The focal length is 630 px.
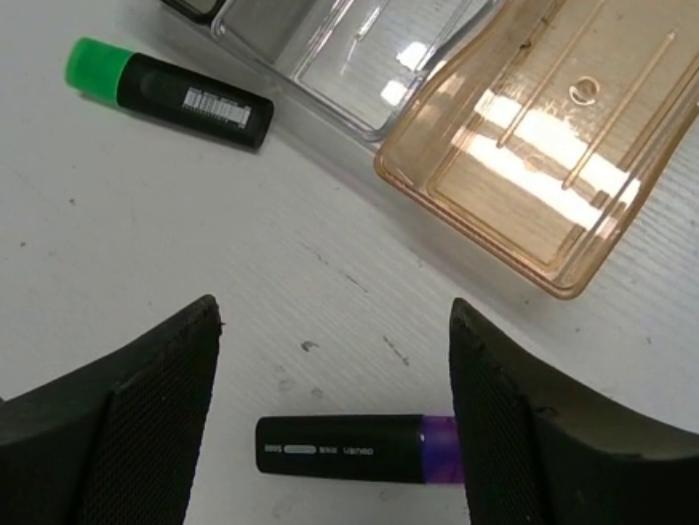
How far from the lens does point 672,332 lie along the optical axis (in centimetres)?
24.5

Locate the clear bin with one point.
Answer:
[375, 8]

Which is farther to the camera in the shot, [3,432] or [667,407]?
[667,407]

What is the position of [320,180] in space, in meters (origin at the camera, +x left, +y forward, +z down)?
(0.013, 0.283, -0.037)

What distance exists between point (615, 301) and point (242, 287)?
6.34 inches

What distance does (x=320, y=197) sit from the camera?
28.3cm

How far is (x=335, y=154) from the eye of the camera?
0.282 metres

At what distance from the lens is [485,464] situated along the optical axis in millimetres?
105

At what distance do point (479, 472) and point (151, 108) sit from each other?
0.242 meters

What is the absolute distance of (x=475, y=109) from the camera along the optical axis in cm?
26.7

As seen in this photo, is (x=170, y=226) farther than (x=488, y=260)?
Yes

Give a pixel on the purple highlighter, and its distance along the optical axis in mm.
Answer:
(359, 452), 258 mm

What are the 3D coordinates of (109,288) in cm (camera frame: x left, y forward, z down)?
(11.7, 30.7, 1.3)

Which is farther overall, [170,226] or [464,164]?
[170,226]

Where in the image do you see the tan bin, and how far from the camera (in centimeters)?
(599,88), 25.5 centimeters

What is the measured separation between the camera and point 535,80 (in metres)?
0.262

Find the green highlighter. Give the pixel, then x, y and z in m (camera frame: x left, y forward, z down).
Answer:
(167, 92), at (0.084, 0.288, -0.079)

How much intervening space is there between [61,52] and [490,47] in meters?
0.220

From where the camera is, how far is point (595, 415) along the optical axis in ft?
0.267

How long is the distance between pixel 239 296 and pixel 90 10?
0.555ft

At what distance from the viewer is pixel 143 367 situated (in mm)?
101
